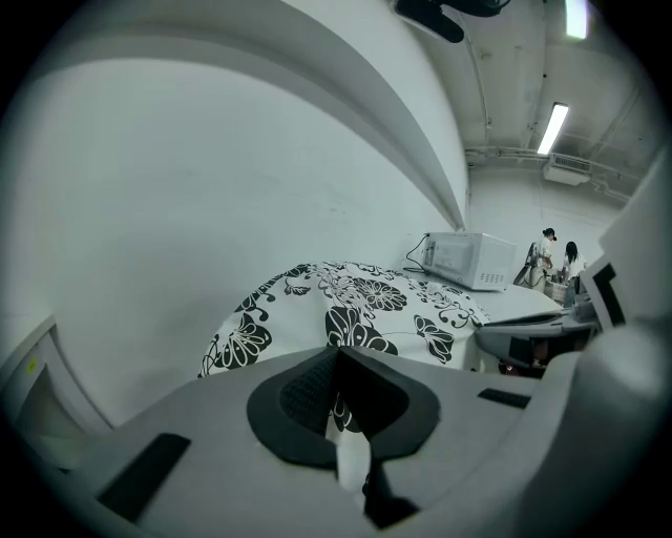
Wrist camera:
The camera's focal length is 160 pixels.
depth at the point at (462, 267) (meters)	0.639
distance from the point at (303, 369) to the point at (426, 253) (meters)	1.055
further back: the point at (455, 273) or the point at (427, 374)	point at (455, 273)
